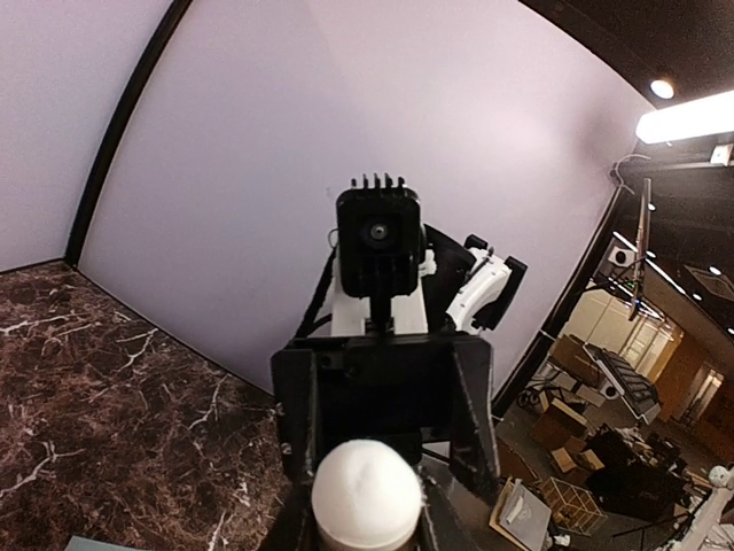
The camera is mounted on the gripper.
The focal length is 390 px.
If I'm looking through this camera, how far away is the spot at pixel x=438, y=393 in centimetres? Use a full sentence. From the lens, the spot at pixel x=438, y=393 is about 19.1 cm away.
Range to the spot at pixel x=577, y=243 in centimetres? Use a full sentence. The distance from the camera to the spot at pixel x=577, y=243 comes out to 70.5 cm.
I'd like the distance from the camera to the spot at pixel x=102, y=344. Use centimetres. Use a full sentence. The z-distance from the camera to the spot at pixel x=102, y=344 is 57.5 cm.
